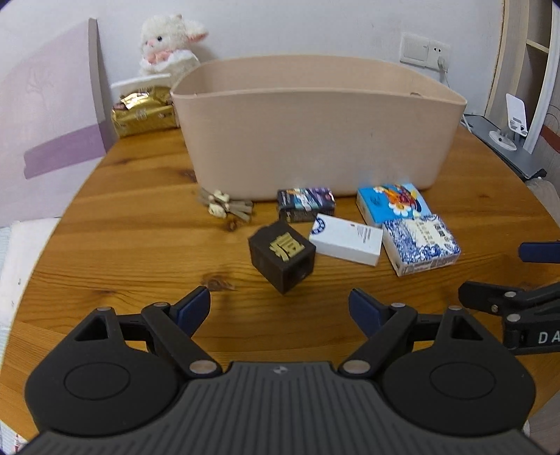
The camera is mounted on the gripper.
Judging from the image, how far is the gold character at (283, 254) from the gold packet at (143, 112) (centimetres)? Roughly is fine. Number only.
40
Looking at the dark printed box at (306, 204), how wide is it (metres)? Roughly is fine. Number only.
0.03
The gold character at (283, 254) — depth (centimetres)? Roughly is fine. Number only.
18
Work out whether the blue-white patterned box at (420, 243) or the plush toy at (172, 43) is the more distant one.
plush toy
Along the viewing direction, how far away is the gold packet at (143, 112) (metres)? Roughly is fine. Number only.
0.39
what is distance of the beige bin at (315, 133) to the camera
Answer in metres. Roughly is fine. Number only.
0.20
